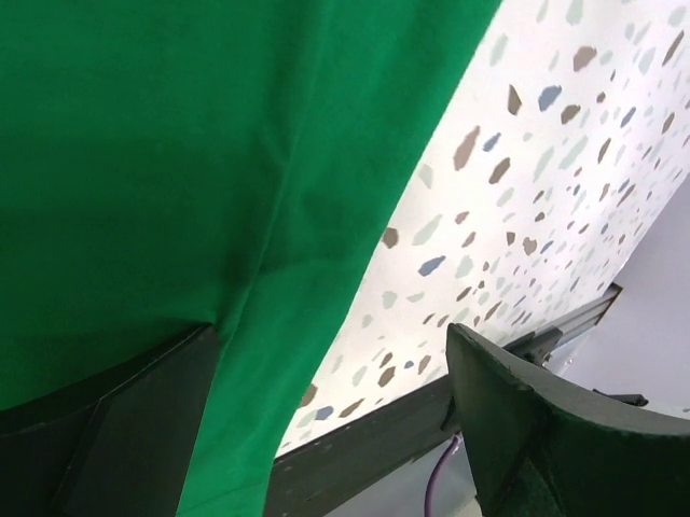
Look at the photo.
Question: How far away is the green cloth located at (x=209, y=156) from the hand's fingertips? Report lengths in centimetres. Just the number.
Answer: 7

